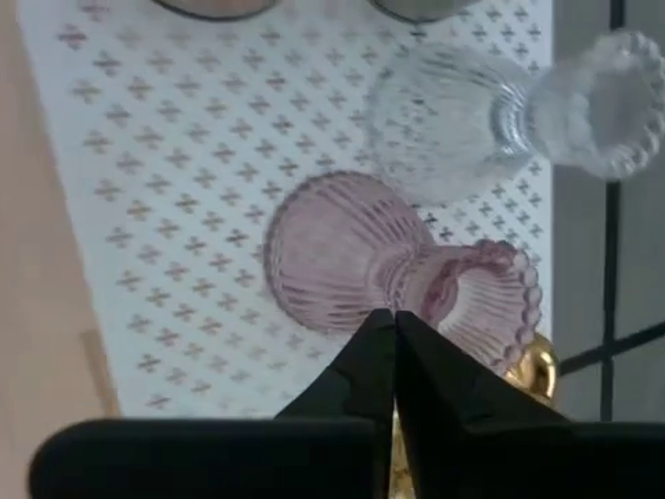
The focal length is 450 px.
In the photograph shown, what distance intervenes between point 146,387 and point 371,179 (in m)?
0.121

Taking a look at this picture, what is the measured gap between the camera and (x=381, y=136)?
19.1 cm

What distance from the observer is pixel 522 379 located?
23.2 centimetres

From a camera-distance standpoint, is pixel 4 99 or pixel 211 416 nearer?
pixel 211 416

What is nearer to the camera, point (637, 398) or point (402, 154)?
point (402, 154)

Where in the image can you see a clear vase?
(503,112)

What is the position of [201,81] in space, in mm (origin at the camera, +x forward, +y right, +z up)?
(161, -46, 60)

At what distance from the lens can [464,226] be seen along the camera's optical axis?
0.214 meters

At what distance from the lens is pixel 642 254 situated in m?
1.813

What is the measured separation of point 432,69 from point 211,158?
0.103m

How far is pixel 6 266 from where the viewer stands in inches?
10.45

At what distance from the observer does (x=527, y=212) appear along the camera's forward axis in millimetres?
227

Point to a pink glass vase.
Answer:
[384, 270]

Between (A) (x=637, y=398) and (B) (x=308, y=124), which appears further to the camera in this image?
(A) (x=637, y=398)

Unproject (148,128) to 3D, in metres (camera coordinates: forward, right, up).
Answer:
(0.158, -0.063, 0.042)

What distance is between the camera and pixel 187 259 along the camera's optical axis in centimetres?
17.1

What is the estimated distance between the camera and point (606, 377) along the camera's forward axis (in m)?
1.876

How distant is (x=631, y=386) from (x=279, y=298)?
231.2 centimetres

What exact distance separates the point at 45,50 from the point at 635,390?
2.446m
